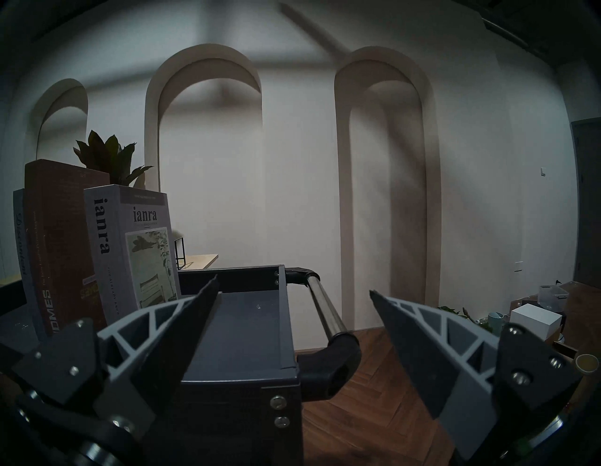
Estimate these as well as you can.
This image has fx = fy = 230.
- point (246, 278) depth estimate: 50 centimeters
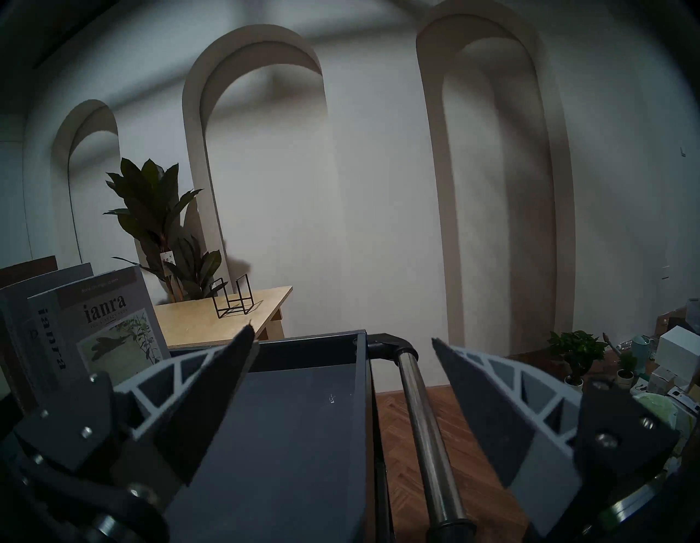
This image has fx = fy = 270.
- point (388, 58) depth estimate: 122 centimeters
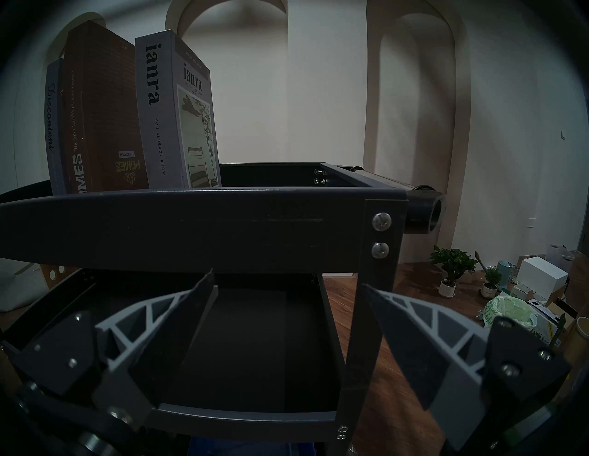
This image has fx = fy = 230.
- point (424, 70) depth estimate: 144 centimeters
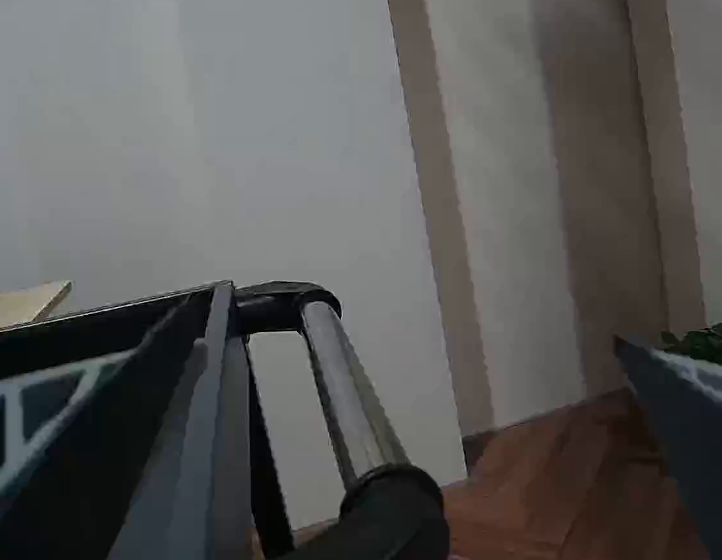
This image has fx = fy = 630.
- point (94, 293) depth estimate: 163 centimeters
